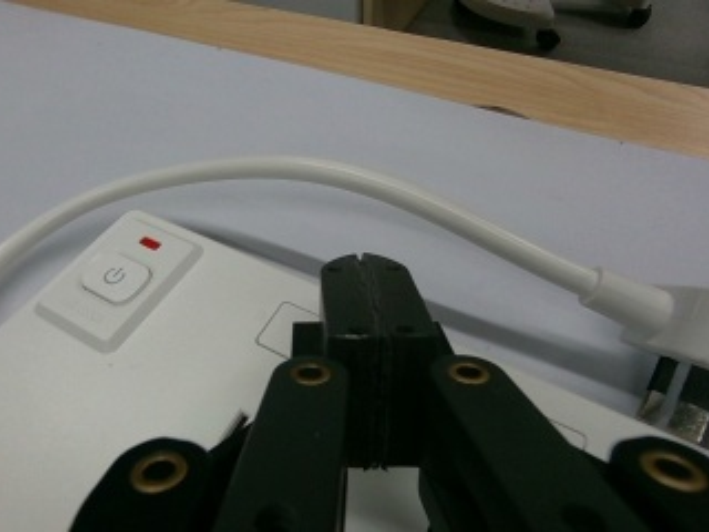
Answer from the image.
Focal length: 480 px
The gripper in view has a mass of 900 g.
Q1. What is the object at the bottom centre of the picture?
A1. It is a black gripper with its jaws closed.

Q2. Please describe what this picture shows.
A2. A black robotic gripper with closed jaws is positioned over a white electrical device with a power button, beside a thick white cable on a pale surface with a wooden edge.

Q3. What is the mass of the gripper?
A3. 900 g

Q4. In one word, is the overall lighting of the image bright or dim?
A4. Dim

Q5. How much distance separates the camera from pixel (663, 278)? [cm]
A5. That's 16.2 centimeters.

